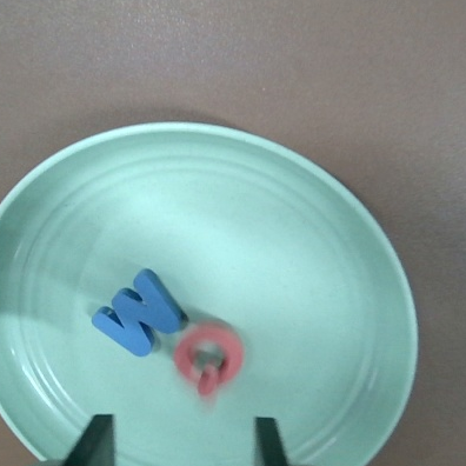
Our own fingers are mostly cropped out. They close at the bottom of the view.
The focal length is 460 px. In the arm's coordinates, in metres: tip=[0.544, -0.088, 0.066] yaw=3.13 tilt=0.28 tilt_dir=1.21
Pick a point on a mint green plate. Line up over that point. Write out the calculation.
Mint green plate: at (261, 246)
Spot straight below the gripper: (203, 364)
Error right in the picture ≈ 0.028 m
Error up in the picture ≈ 0.058 m
Picture right, in the arm's axes = (cos(yaw), sin(yaw)) = (cos(3.13), sin(3.13)) = (-1.000, 0.012)
Picture up, in the arm's axes = (-sin(yaw), cos(yaw)) = (-0.012, -1.000)
Move = error right × picture right + error up × picture up = 0.028 × (-1.000, 0.012) + 0.058 × (-0.012, -1.000) = (-0.029, -0.058) m
New position = tip + move = (0.544, -0.088) + (-0.029, -0.058) = (0.515, -0.146) m
Distance to move = √((-0.029)² + (-0.058)²) = 0.065 m
Lined up to begin with (within 0.02 m)? 0.065 ≥ 0.02, so no
